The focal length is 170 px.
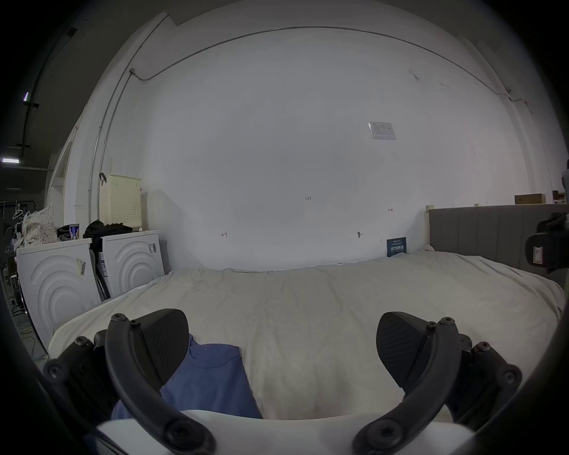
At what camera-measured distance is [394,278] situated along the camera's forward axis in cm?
64.3

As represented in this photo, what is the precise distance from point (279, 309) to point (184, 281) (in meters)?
0.658

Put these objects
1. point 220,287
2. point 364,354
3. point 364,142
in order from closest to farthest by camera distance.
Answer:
point 364,354 < point 220,287 < point 364,142

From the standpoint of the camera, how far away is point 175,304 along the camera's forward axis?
574 mm

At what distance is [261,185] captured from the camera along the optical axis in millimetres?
1166

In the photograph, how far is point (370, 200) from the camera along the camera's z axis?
1092 mm

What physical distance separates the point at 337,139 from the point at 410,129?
719 mm

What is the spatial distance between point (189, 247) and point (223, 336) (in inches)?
42.17

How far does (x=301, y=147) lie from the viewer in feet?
3.678

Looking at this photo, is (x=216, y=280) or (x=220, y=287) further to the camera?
(x=216, y=280)

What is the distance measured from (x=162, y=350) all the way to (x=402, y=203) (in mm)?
1402

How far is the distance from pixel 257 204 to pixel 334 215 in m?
0.545

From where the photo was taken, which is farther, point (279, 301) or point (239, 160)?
point (239, 160)

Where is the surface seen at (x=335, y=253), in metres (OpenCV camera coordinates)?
(0.355, 0.172, 1.132)

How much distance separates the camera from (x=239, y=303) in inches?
23.94

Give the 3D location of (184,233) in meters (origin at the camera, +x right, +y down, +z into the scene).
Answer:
(-0.841, 0.043, 1.257)

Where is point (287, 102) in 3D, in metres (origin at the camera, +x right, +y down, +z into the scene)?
(0.022, -1.005, 1.106)

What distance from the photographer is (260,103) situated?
1126 mm

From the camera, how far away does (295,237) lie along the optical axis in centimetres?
115.8

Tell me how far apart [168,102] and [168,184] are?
1.022 m

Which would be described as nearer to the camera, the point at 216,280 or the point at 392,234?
the point at 216,280

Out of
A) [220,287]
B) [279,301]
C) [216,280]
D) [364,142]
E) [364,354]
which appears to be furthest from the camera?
[364,142]

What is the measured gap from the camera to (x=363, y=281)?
2.281 feet
